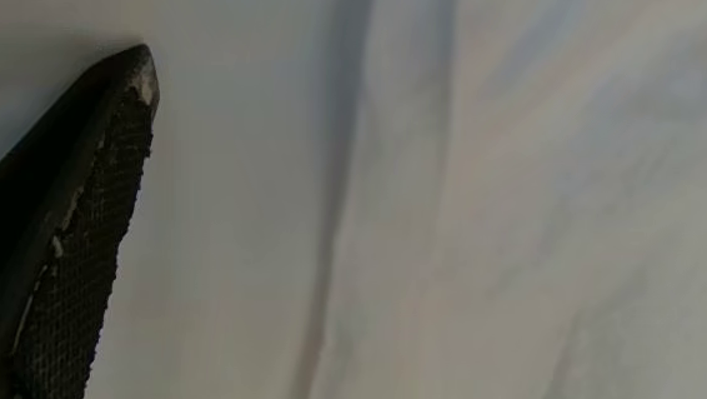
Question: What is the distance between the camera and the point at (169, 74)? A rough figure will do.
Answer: about 0.14 m

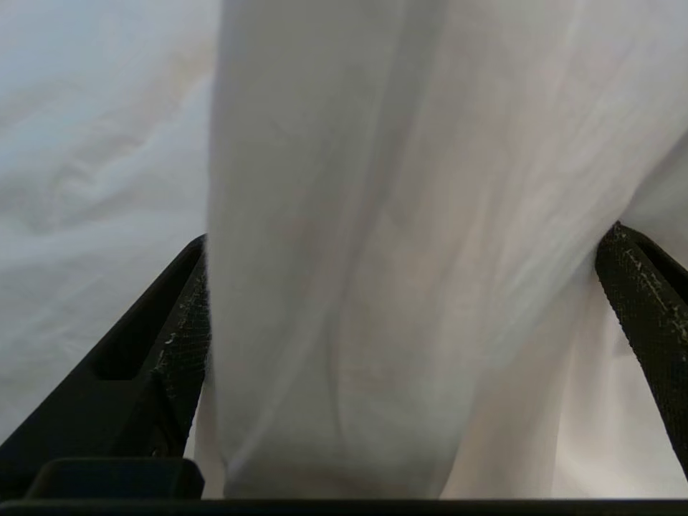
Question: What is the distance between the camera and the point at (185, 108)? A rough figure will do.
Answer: about 0.28 m

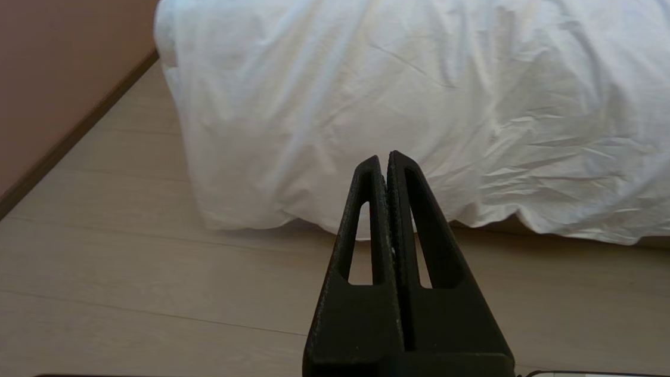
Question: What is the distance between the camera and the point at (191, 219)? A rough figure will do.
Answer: about 1.06 m

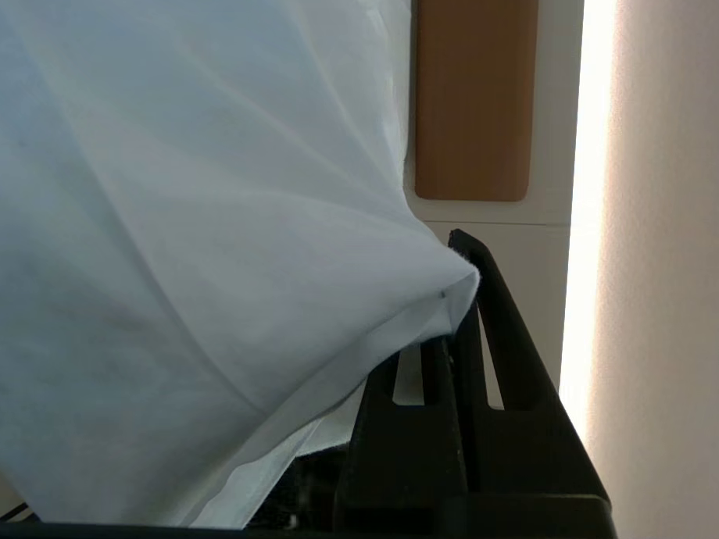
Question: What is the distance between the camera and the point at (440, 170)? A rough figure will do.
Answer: about 1.26 m

